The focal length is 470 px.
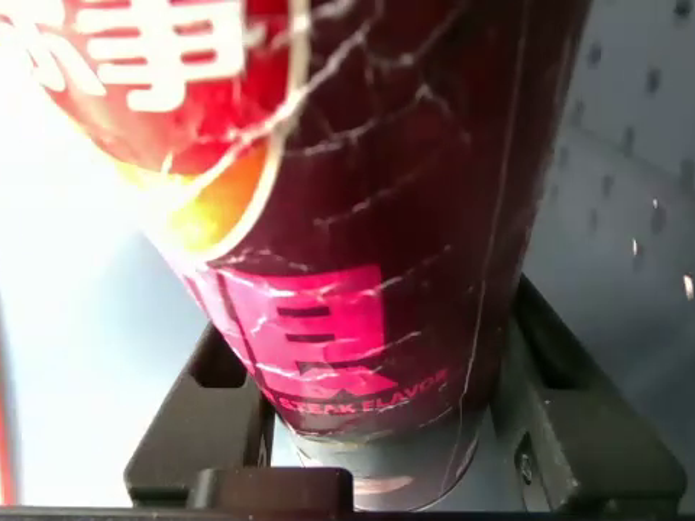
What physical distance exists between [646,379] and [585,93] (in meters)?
0.124

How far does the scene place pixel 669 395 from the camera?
0.190 meters

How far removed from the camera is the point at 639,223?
8.39 inches

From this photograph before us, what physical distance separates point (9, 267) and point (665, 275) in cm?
36.7

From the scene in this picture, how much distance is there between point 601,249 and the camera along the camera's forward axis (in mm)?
225

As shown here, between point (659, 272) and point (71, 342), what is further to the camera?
point (71, 342)

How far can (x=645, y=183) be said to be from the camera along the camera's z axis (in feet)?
0.667

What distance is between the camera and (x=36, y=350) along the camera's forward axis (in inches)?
10.62

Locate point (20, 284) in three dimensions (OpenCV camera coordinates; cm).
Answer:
(-20.2, 1.5, 28.8)

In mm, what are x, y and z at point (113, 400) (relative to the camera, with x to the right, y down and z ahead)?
(-125, 75, 251)

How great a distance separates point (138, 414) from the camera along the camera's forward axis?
0.800 ft

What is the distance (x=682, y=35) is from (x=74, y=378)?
0.319 metres

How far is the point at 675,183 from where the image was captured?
0.632ft

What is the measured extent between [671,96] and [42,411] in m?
0.330

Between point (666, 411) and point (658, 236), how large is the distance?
7.4cm

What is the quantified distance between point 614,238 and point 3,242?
14.40 inches

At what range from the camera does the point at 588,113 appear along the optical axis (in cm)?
20.9

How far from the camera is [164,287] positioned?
264 millimetres

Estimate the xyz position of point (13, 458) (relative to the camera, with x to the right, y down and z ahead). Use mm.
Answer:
(-173, 102, 240)
